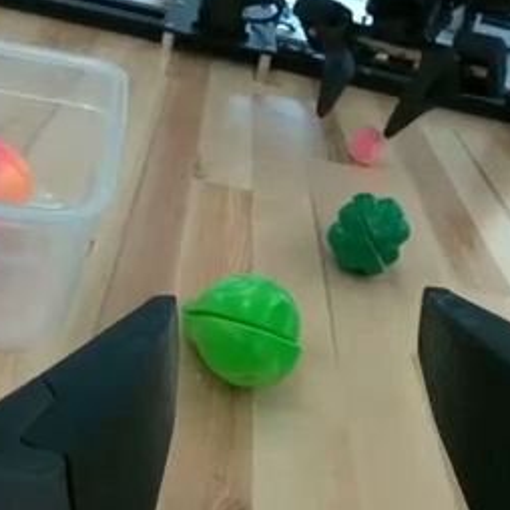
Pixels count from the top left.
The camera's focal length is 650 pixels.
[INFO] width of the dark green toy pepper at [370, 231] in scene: 42 millimetres
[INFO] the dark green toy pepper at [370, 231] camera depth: 388 millimetres
